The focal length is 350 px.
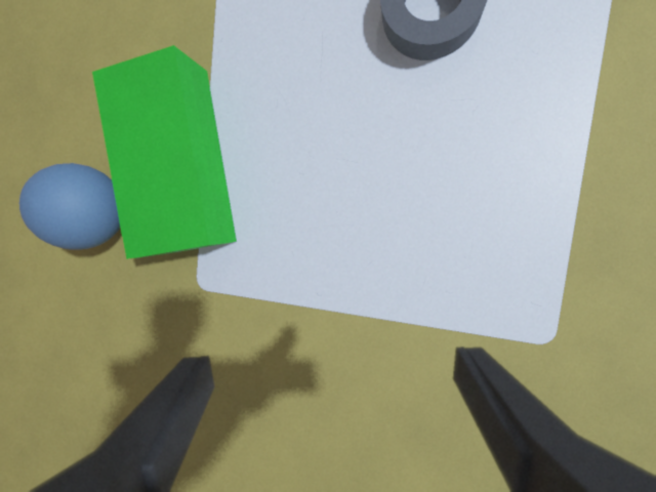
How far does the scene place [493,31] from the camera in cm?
19.7

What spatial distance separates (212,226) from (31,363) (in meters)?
0.217

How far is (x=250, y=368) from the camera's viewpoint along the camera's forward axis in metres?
0.243

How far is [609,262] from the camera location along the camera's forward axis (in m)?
0.193

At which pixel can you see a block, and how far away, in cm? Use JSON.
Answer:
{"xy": [164, 154], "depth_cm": 20.6}

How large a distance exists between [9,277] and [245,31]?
0.886 feet

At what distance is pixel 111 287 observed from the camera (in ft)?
0.865

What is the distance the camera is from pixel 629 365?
19.4cm

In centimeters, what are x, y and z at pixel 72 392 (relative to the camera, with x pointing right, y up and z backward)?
(-20.4, -11.7, -27.8)

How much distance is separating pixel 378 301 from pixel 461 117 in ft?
0.396

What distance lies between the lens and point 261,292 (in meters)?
0.237

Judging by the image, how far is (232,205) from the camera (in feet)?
0.778

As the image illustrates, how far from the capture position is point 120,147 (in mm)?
212

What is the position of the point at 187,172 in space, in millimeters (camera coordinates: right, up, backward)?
(-83, 43, -204)

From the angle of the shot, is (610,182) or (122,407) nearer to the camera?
(610,182)

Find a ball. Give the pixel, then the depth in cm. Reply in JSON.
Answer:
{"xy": [70, 206], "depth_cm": 20.7}

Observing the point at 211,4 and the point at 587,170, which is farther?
the point at 211,4

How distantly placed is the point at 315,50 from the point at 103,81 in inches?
5.16

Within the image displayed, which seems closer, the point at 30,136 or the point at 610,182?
the point at 610,182
